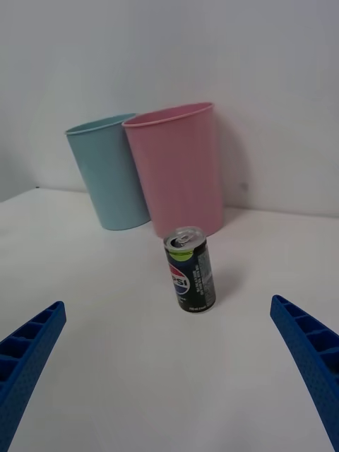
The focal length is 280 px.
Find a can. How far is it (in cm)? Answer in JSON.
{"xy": [189, 272], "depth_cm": 32.9}
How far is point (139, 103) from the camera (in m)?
0.61
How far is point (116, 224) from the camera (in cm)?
61.7
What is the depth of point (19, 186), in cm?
119.6
